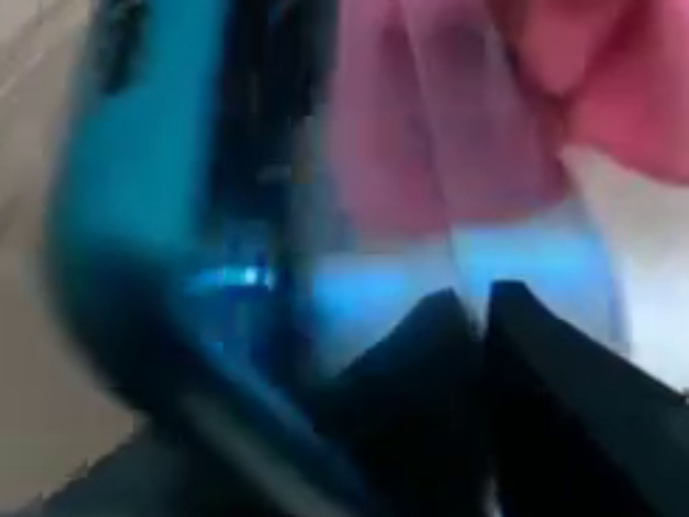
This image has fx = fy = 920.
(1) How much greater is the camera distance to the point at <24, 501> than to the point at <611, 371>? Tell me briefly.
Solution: Approximately 4.8 centimetres.
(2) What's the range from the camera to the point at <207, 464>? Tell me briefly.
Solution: Roughly 6.7 centimetres.
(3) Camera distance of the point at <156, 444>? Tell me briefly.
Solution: Looks like 7.0 centimetres.
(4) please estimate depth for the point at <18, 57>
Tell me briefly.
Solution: Depth: 15.7 centimetres.
